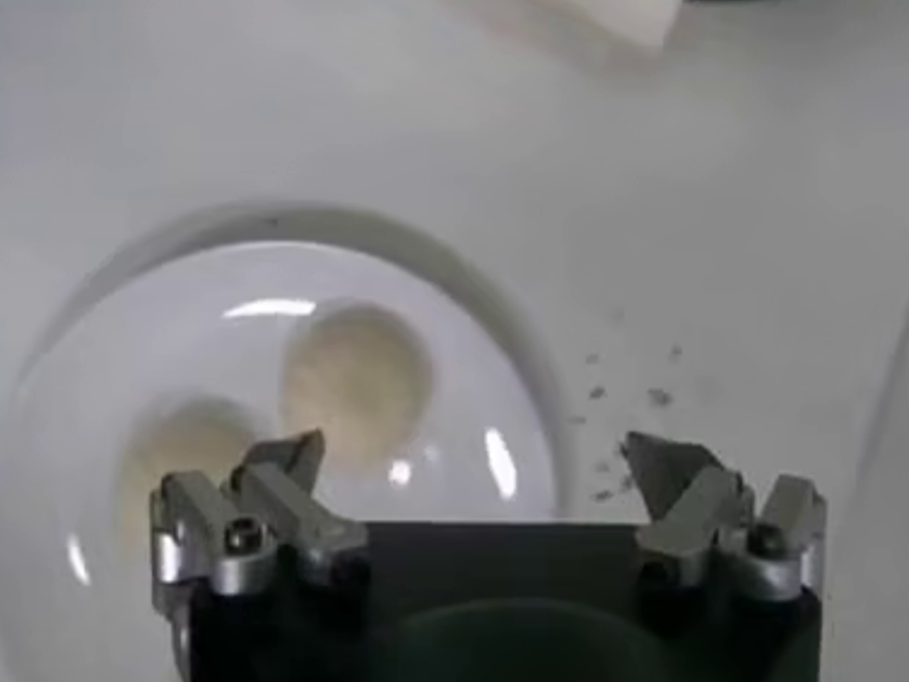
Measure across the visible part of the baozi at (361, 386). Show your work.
Actual span: about 8.6 cm
Endpoints: (292, 339), (418, 425)
Apparent span = sqrt((418 - 292)^2 + (425 - 339)^2) = 153 px
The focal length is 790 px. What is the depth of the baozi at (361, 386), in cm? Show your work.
Depth = focal length * actual span / apparent span = 790 * 8.6 / 153 = 44.4 cm
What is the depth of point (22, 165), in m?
0.427
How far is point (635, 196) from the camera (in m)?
0.472
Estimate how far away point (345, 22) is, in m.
0.450
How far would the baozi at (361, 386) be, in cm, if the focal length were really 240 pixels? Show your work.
Depth = focal length * actual span / apparent span = 240 * 8.6 / 153 = 13.5 cm
